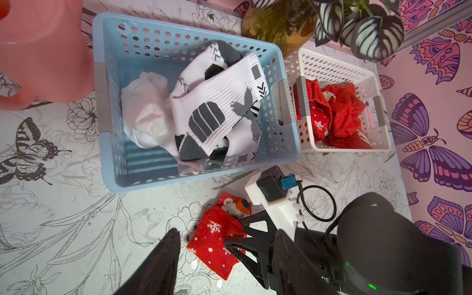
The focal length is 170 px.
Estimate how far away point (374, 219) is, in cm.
14.4
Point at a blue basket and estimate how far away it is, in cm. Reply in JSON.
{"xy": [136, 45], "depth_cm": 25.6}
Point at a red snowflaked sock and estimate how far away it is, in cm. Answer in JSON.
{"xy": [348, 107], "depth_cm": 39.1}
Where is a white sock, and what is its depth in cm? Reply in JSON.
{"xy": [207, 112], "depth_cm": 24.3}
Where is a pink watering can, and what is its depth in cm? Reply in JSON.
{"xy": [46, 58], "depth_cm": 16.7}
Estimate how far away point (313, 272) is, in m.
0.063
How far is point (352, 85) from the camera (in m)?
0.472
